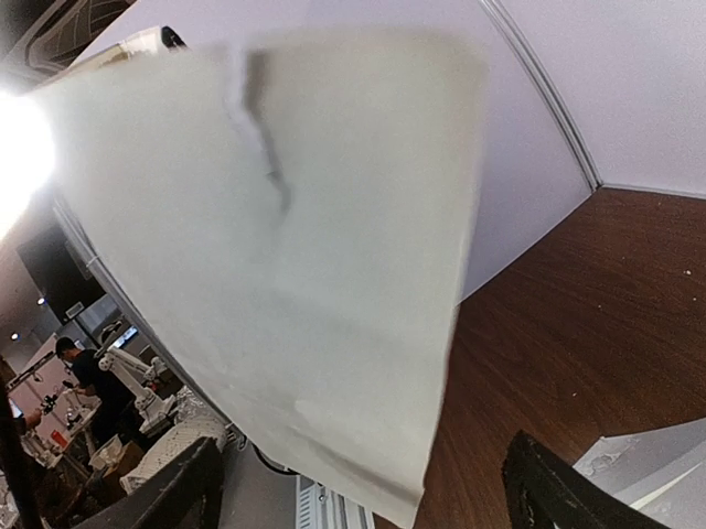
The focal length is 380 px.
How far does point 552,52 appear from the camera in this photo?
2.016 ft

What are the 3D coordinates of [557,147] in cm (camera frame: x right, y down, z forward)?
(45.2, -26.2, 74.1)

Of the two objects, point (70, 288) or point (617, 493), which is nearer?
point (617, 493)

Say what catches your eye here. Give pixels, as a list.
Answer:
- letter (277, 243)

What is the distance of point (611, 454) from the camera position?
26.8 cm

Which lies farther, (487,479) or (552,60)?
(552,60)

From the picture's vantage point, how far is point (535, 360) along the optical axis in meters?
0.463

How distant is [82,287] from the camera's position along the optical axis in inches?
28.95

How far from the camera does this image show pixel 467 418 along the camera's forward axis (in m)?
0.458

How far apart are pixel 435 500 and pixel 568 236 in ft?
1.777

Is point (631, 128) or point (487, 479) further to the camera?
point (631, 128)

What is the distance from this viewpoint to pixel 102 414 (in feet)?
9.076

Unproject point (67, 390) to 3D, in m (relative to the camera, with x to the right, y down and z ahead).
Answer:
(-2.855, 1.262, 2.755)

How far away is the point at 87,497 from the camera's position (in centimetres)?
182.6

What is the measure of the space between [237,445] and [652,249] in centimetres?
90.7

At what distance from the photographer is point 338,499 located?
0.455 m

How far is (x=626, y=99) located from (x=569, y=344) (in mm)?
460

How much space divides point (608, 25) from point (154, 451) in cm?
127.1
